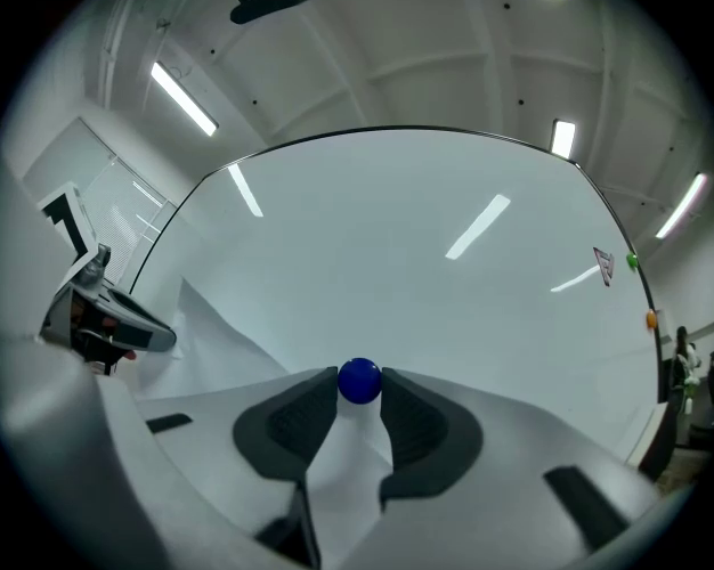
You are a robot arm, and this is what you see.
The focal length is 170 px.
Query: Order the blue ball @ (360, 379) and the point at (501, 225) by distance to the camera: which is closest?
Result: the blue ball @ (360, 379)
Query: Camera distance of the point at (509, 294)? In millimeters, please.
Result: 120 mm
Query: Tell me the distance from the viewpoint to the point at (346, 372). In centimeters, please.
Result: 10.4 cm
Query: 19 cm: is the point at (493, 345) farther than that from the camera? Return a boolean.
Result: false
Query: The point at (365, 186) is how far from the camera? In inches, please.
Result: 8.5 in
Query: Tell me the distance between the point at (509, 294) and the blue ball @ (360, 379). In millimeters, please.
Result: 140 mm
